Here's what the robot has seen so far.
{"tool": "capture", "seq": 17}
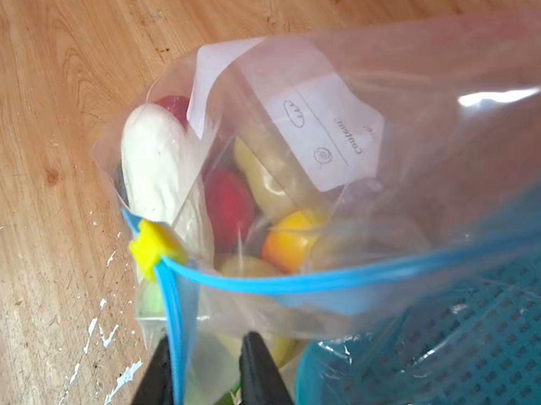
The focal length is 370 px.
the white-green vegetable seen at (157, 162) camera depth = 214 mm.
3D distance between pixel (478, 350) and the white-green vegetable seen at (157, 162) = 269 mm.
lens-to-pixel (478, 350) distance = 317 mm.
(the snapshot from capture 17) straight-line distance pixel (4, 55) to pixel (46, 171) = 138 mm.
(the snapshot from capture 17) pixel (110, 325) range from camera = 279 mm.
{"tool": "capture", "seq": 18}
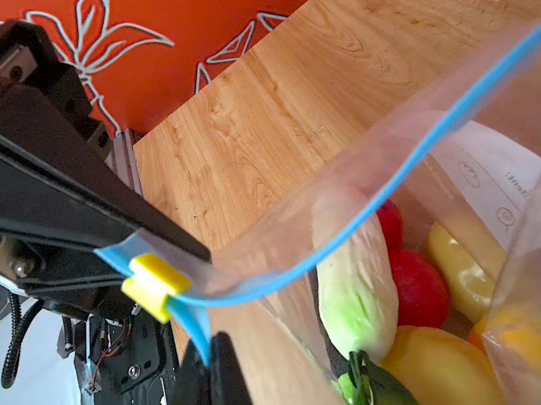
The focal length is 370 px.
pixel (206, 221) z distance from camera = 483 mm.
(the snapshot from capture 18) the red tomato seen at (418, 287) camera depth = 287 mm.
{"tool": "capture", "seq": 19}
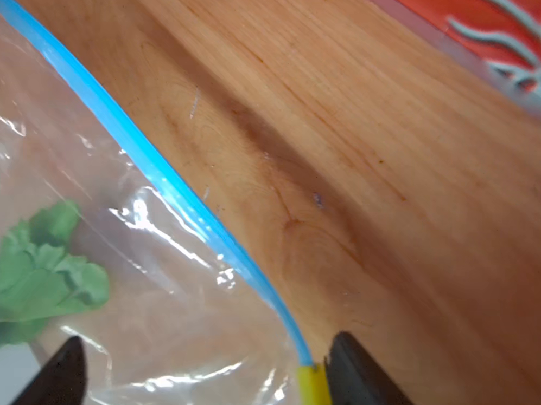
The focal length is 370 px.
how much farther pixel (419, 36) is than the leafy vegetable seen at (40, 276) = 95 mm.
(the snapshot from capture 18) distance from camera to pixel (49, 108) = 106 mm.
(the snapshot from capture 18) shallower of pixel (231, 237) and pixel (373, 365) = Pixel (373, 365).
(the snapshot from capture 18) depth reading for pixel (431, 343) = 250 mm.
